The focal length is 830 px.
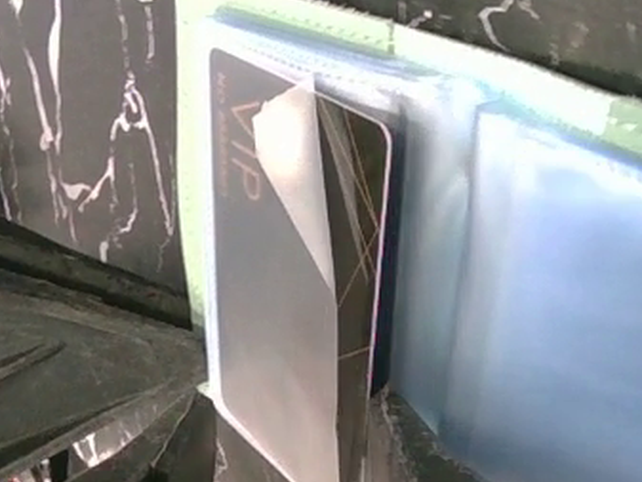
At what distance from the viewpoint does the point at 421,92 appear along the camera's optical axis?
127 millimetres

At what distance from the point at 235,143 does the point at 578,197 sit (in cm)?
7.2

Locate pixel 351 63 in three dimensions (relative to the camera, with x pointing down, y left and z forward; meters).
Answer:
(-0.028, -0.005, 0.137)

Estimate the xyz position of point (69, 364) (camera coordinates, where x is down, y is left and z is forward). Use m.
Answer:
(0.029, 0.058, 0.190)

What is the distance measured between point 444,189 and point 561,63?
0.025m

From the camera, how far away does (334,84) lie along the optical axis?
13.8 cm

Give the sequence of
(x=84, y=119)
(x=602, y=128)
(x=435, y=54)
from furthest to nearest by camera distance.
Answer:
1. (x=84, y=119)
2. (x=435, y=54)
3. (x=602, y=128)

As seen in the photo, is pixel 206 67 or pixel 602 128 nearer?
pixel 602 128

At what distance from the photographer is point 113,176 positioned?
9.34 inches

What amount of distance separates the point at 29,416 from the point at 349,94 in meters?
0.114

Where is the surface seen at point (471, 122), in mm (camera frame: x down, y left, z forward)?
(-17, -22, 122)

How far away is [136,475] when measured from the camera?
0.098 metres

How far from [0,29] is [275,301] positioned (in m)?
0.169

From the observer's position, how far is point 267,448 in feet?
0.592

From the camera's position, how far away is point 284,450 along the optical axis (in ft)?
0.569

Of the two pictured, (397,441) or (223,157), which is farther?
(223,157)

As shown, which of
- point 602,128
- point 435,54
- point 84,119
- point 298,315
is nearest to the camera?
point 602,128

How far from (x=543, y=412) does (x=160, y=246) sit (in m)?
0.132

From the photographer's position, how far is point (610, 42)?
11.0 cm

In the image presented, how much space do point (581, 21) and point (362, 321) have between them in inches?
2.35

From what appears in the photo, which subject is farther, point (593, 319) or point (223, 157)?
point (223, 157)

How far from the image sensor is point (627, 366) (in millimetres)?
109

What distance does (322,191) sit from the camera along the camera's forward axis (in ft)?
0.459
